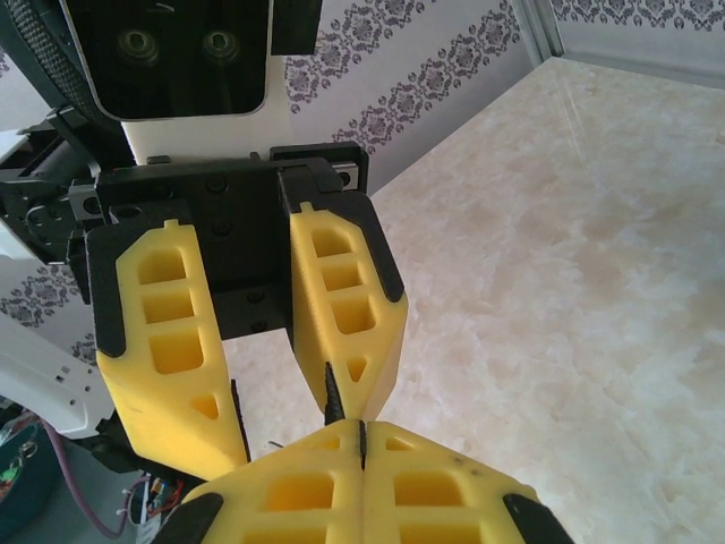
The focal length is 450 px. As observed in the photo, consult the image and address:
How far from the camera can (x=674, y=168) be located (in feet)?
1.44

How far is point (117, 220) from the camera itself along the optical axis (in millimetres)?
122

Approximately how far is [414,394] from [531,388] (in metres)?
0.12

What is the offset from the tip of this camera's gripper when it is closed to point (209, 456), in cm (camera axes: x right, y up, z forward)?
(-3.3, -0.3, 0.1)

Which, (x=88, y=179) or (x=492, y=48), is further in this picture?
(x=492, y=48)

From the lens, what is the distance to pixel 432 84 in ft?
2.40

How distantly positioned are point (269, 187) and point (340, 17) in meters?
0.61

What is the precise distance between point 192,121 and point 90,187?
3.8 cm

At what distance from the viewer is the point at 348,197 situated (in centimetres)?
13.6

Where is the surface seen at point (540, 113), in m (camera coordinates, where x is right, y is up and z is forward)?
(0.251, 0.229, 0.623)

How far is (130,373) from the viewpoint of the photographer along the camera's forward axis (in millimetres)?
95

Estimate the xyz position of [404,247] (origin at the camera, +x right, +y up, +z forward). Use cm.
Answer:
(5.7, 3.9, 60.5)

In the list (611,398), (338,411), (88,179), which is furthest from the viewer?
(611,398)

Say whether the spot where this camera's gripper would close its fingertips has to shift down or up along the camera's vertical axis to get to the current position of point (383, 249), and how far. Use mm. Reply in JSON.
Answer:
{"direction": "up", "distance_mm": 43}

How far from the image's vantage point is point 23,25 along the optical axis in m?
0.17

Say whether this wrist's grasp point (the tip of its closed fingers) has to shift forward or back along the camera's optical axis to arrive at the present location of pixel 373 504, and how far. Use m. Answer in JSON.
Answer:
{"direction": "back", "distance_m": 0.032}

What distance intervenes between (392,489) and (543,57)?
0.84m

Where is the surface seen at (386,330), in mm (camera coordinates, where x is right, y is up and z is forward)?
(6, -14, 113)

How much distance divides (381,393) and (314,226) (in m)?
0.05

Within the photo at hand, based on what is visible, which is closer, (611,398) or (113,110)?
(113,110)

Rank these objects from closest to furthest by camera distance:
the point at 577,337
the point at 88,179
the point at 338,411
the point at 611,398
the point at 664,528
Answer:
the point at 338,411 < the point at 88,179 < the point at 664,528 < the point at 611,398 < the point at 577,337

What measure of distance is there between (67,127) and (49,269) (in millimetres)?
630

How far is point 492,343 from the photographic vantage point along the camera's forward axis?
0.43m

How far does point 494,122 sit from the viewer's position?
2.219 ft

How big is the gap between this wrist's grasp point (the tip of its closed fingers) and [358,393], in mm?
12

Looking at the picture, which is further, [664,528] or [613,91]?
[613,91]

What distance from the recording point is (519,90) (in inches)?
27.38
